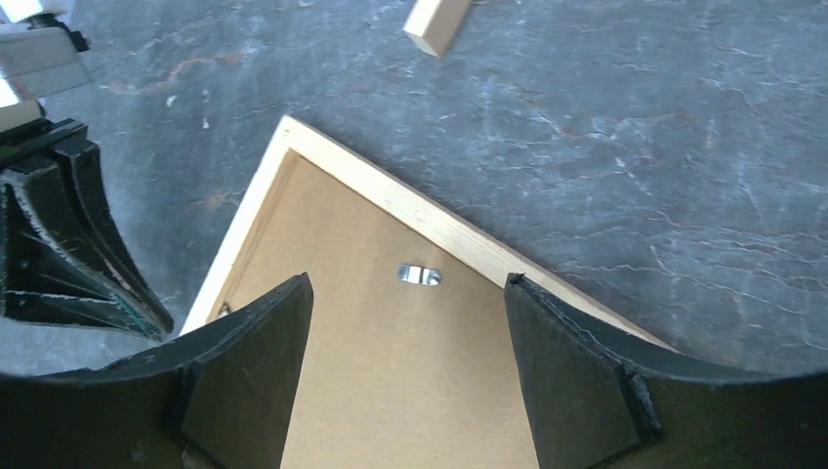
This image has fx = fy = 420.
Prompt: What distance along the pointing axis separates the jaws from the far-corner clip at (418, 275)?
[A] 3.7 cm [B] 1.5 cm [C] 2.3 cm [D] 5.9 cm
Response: A

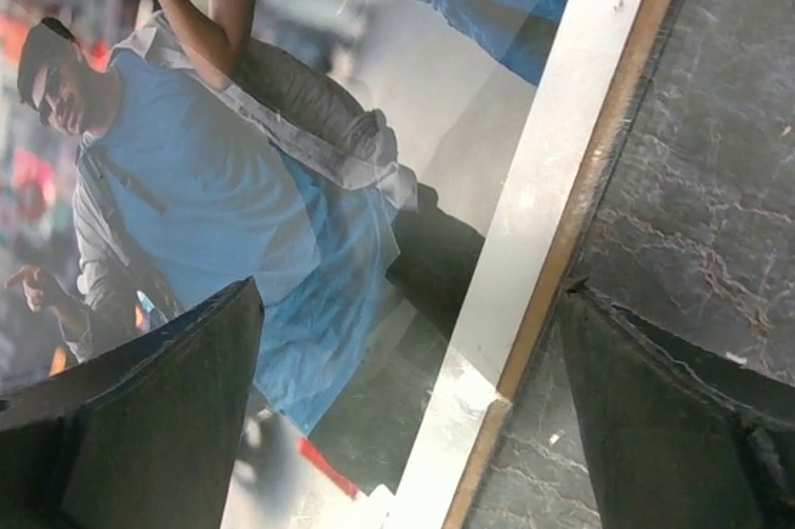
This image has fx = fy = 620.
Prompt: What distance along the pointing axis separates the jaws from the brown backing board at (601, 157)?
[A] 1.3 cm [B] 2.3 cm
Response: B

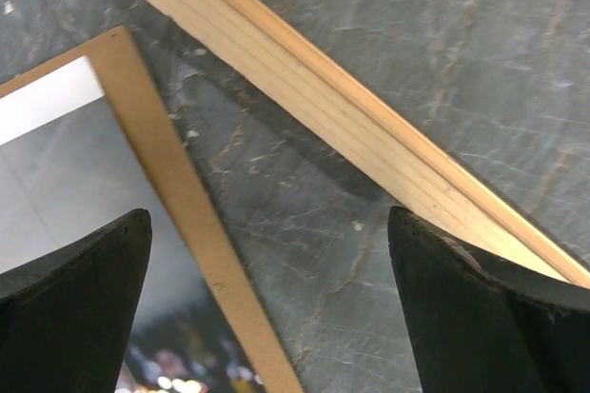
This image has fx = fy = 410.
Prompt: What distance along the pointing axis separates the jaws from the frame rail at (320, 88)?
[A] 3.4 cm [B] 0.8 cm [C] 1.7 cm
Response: A

